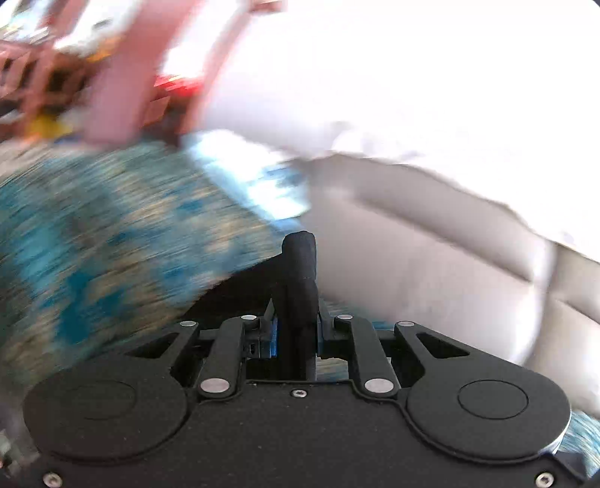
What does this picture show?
A black two-sided gripper is in front of a blurred scene with a teal and beige patterned fabric, a pale padded sofa-like surface and some reddish furniture behind.
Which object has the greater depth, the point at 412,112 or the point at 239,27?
The point at 412,112.
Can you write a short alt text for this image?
A black gripper with a dark object between its jaws, seen against patterned fabric and pale upholstery.
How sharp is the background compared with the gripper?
Much blurrier than the gripper
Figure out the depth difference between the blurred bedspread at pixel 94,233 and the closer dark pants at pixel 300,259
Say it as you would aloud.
Fifty-three millimetres.
